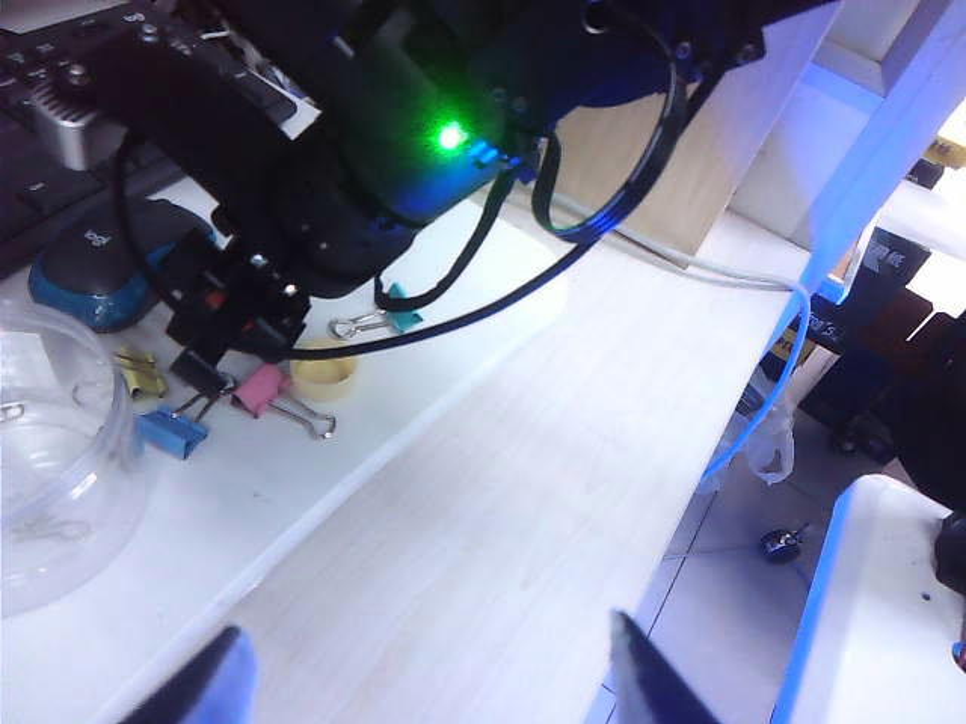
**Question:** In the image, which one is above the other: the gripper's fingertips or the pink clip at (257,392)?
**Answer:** The pink clip at (257,392) appears above the gripper's fingertips in the image.

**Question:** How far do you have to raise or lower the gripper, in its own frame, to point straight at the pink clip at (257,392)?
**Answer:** Shift 92 mm down.

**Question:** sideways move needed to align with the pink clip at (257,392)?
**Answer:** My estimate is 107 mm to the left.

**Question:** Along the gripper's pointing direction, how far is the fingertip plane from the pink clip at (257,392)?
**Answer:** Approx. 215 mm.

